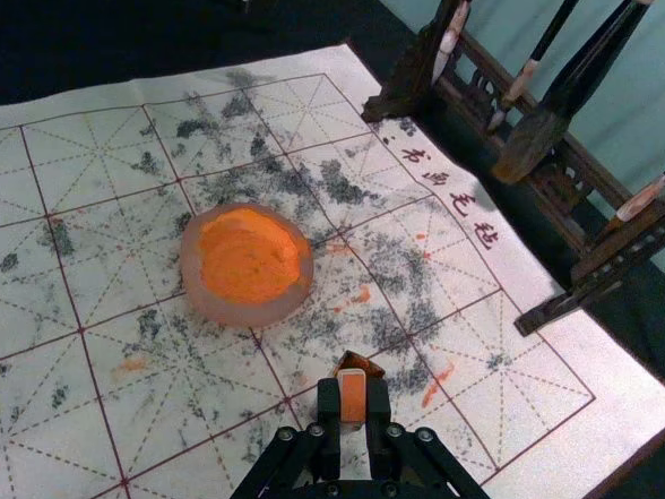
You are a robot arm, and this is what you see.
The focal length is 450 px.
Which is farther away in this picture, the block at column 354, row 393 or the surface at column 347, row 274?
surface at column 347, row 274

Which is at a greater distance from the camera, the surface at column 359, row 388 or the surface at column 434, row 60?
surface at column 434, row 60

Along the viewing direction, how far away is the surface at column 594, row 87 (cm)?
27.9

what's the real distance the block at column 354, row 393 to the surface at column 594, row 87
In cm, please.
25.3

Is the surface at column 290, row 15 at a shallower depth than the surface at column 488, row 87?
Nope

Camera-to-surface at column 223, row 37 range (cm)?
48.9

The surface at column 347, row 274 from the surface at column 290, row 15, distance (cm)?
37.2

